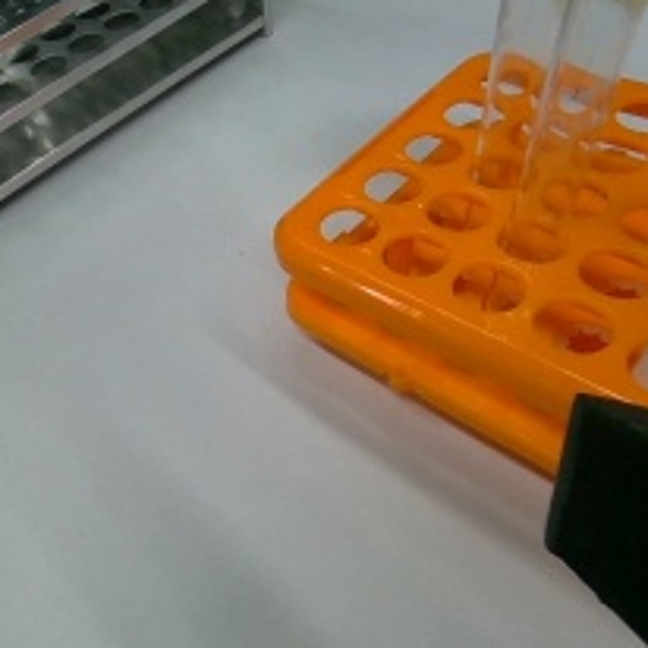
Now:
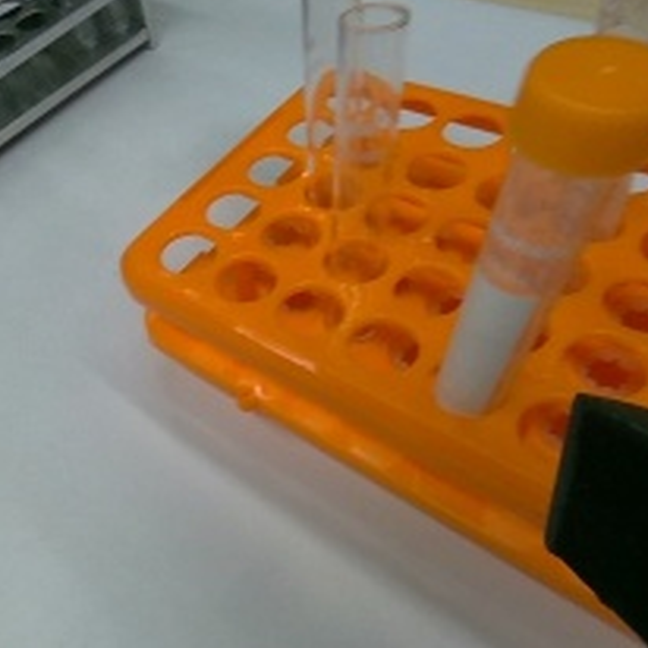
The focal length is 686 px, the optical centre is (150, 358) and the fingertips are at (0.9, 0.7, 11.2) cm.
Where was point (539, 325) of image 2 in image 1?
out of view
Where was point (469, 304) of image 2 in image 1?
out of view
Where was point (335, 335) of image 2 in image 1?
[514, 313]
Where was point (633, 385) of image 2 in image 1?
out of view
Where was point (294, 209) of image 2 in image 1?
[459, 187]
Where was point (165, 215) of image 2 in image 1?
[320, 188]
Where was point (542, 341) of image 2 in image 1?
out of view
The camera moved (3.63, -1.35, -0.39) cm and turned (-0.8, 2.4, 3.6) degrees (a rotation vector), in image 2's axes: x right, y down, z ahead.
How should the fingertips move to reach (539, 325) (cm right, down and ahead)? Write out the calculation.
Same point in image 1: out of view, so can't triangulate
Estimated depth ~ 13.5 cm
Right of the camera = (x - centre x) * depth / focal length = (539 - 150) * 13.5 / 686 = 7.7 cm
Down from the camera = (y - centre y) * depth / focal length = (325 - 358) * 13.5 / 686 = -0.6 cm
From the fingertips = (right, down, depth) - fingertips = (7.7, -0.6, 13.5) - (0.9, 0.7, 11.2) = (6.8, -1.3, 2.3) cm
Would closing now pinch that exact spot? no
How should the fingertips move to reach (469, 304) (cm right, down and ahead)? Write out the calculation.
Same point in image 1: out of view, so can't triangulate
Estimated depth ~ 13.8 cm
Right of the camera = (x - centre x) * depth / focal length = (469 - 150) * 13.8 / 686 = 6.4 cm
Down from the camera = (y - centre y) * depth / focal length = (304 - 358) * 13.8 / 686 = -1.1 cm
From the fingertips = (right, down, depth) - fingertips = (6.4, -1.1, 13.8) - (0.9, 0.7, 11.2) = (5.5, -1.8, 2.6) cm
Would closing now pinch that exact spot? no
